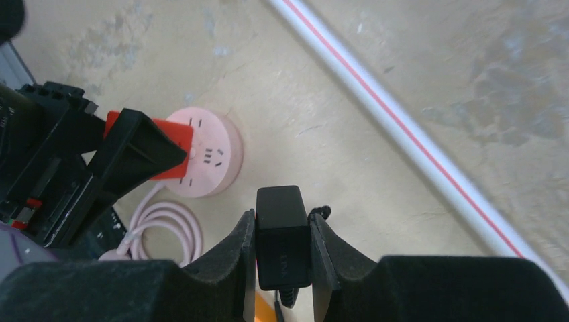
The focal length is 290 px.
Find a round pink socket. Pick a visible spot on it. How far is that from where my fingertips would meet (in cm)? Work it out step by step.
Where the fingertips would meet: pixel (286, 216), depth ≈ 14.8 cm
Round pink socket: pixel (216, 152), depth ≈ 29.3 cm
Forward = object depth - fingertip depth = 29.3 - 14.8 = 14.5 cm
Right of the fingertips ≈ -7.2 cm
Down from the fingertips ≈ -3.9 cm
Straight-line distance = √(forward² + right² + down²) = √(14.5² + (-7.2)² + (-3.9)²) = 16.7 cm
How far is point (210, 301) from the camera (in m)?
0.05
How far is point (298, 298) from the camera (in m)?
0.32
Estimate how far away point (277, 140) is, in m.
0.32
